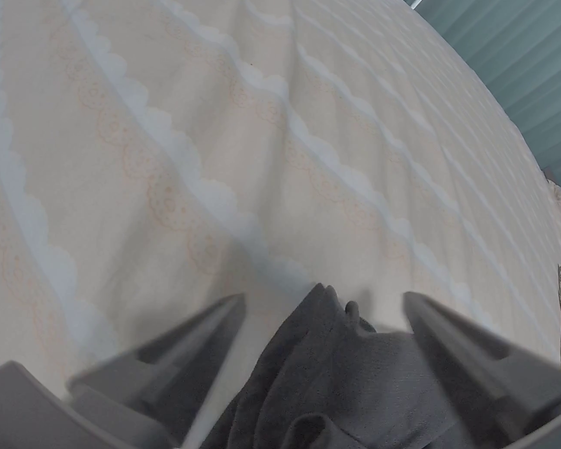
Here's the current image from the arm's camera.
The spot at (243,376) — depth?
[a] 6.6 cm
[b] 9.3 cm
[b]
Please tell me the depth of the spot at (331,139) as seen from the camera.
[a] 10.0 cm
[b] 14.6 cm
[b]
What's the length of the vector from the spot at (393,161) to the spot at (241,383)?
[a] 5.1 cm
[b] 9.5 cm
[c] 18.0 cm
[c]
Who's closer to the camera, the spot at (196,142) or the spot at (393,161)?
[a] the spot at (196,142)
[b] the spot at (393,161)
[a]
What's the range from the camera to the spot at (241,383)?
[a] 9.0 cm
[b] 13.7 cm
[a]
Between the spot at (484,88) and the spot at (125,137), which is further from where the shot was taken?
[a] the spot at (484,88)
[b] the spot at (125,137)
[a]
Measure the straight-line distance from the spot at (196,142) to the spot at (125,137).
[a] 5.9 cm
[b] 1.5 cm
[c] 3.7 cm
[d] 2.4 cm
[c]
